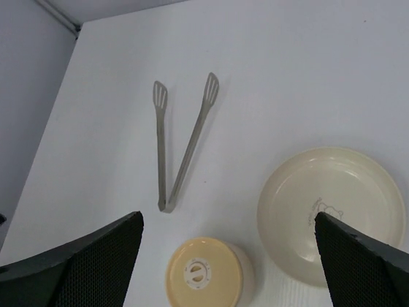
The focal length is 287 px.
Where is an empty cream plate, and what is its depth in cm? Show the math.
Location: (333, 204)
Endpoints: (264, 246), (390, 176)
Size in pixels = sqrt((390 - 264)^2 + (246 - 176)^2) = 144 px
True size ≈ 19.8 cm
Distance = focal length * true size / size in pixels = 287 * 19.8 / 144 = 39.5 cm
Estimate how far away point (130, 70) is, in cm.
68.7
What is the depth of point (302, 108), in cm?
48.4
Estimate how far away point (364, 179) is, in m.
0.404
